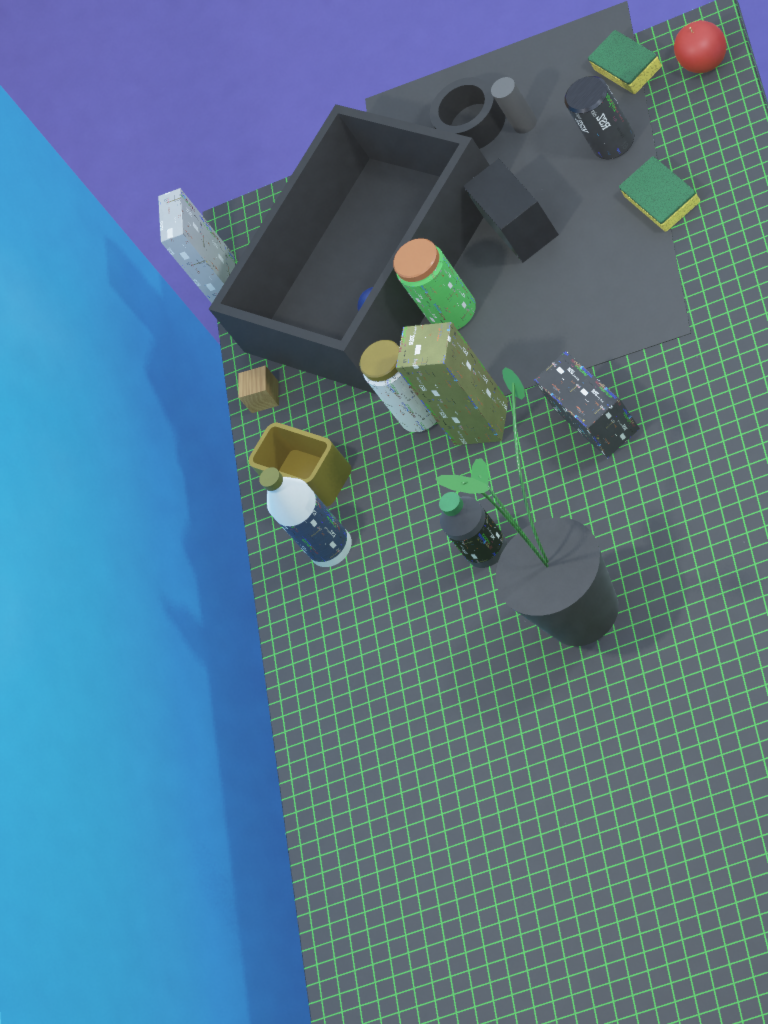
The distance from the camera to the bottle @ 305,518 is 4.00 meters.
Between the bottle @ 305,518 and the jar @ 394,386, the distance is 0.23 meters.
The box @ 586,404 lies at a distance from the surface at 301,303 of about 0.60 meters.
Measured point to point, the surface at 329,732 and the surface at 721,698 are 0.56 meters apart.
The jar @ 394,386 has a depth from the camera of 4.05 meters.
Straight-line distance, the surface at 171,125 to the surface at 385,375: 2.14 meters.
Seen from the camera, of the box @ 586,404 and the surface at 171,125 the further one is the surface at 171,125.
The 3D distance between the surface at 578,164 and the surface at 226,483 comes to 0.79 meters.
